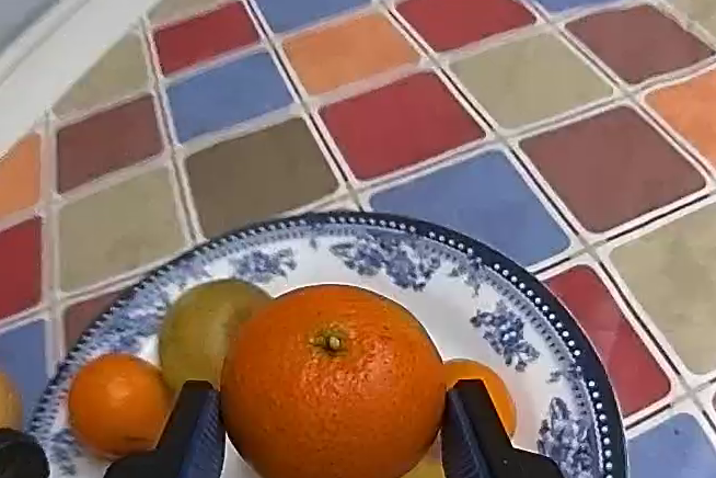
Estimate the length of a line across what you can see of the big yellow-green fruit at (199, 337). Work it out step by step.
True size ≈ 4.4 cm
Edges: (169, 386), (235, 280)
Size in the image = √((235 - 169)² + (386 - 280)²) = 125 px
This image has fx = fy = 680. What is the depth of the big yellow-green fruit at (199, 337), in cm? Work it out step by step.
Depth = focal length × true size / size in the image = 680 × 4.4 / 125 = 23.9 cm
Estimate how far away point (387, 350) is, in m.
0.11
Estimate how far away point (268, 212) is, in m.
0.32
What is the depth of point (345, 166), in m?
0.33
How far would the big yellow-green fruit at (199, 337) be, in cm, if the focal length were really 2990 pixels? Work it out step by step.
Depth = focal length × true size / size in the image = 2990 × 4.4 / 125 = 105.2 cm
